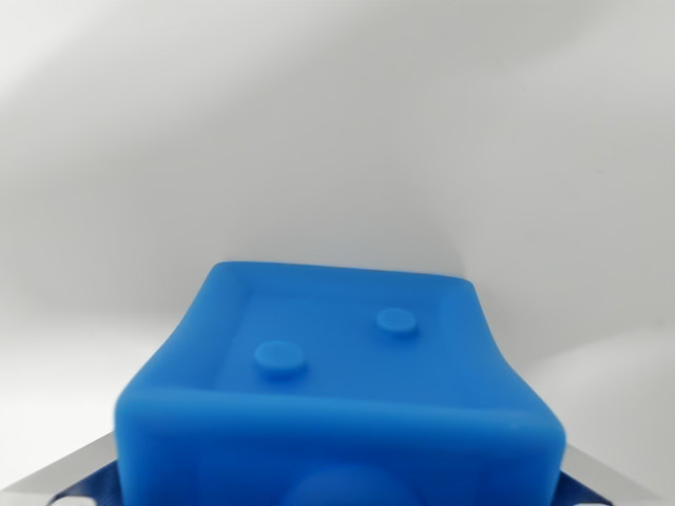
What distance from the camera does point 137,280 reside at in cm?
11.2

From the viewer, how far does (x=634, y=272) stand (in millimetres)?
111

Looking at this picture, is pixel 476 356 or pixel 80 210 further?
pixel 80 210

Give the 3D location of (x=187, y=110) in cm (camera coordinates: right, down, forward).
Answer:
(-3.0, -2.7, 10.2)

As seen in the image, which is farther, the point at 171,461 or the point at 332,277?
the point at 332,277

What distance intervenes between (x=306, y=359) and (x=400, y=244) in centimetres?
3.7

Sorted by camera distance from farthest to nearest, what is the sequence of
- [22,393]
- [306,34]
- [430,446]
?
[22,393]
[306,34]
[430,446]

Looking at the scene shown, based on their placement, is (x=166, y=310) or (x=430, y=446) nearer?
(x=430, y=446)

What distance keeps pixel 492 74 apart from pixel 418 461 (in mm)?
69

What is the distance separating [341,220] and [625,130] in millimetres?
57

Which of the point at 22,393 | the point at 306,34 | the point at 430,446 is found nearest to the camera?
the point at 430,446

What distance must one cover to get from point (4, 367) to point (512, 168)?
4.58 inches

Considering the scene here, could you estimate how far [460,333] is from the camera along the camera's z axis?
0.094 meters

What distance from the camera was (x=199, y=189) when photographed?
10.6 cm

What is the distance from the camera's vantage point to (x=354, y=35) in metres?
0.098

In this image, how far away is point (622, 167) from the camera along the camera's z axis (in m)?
0.105

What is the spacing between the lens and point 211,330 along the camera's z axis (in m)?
0.087

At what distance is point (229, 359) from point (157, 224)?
0.041 meters

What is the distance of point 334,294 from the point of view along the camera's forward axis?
4.07 inches

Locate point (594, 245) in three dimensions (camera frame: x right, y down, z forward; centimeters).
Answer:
(5.1, -0.2, 11.0)

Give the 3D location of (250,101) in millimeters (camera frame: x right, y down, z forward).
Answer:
(-18, -29, 101)

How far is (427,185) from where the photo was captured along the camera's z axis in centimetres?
10.6

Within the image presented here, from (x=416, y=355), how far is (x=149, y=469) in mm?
43
